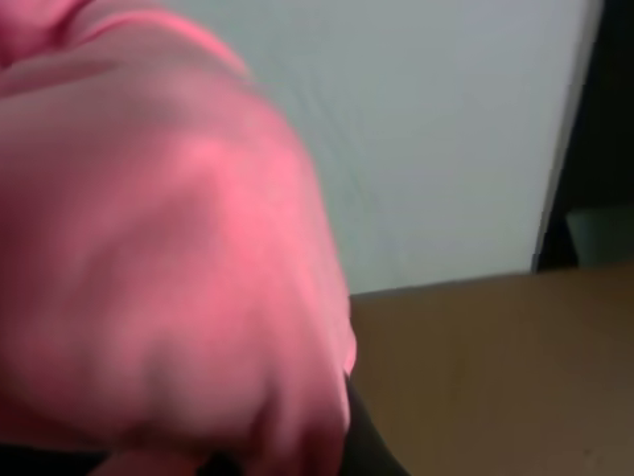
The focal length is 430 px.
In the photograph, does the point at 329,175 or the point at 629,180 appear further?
the point at 629,180

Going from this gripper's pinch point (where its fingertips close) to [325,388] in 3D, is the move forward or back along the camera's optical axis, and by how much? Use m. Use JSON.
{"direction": "back", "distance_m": 0.019}

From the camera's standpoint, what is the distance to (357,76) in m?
0.32

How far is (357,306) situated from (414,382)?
0.18 meters

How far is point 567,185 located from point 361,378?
47.5 cm

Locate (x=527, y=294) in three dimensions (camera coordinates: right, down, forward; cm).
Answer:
(37.3, 10.0, 78.4)

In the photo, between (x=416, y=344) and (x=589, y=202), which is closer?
(x=589, y=202)

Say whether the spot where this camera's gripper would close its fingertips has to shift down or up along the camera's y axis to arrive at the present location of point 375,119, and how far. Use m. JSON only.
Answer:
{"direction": "up", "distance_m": 0.134}

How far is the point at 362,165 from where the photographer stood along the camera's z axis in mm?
425

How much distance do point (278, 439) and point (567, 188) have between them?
0.60 meters

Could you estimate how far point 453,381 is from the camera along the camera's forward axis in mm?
763

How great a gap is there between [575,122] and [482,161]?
9.1 cm

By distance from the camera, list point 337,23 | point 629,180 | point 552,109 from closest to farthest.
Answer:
1. point 337,23
2. point 552,109
3. point 629,180

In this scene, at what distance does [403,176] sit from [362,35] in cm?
18.9

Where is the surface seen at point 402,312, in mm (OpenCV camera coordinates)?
(162, 144, 838)

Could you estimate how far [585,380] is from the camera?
0.70 meters

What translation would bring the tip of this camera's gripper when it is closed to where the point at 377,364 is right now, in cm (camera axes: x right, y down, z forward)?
(11.8, 20.3, 71.7)

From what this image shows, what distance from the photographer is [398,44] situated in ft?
1.00

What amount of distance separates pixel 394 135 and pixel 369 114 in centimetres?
4.0

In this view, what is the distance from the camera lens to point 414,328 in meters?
0.82

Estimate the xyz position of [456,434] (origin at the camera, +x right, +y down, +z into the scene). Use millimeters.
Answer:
(232, 328, 729)

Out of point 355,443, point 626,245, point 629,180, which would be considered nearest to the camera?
point 355,443

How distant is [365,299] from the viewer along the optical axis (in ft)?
2.85

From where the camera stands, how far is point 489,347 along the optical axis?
2.520 ft

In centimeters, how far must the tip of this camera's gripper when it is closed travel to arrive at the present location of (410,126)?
33.0

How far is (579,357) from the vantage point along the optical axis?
0.72 meters

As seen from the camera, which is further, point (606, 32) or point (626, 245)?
point (626, 245)
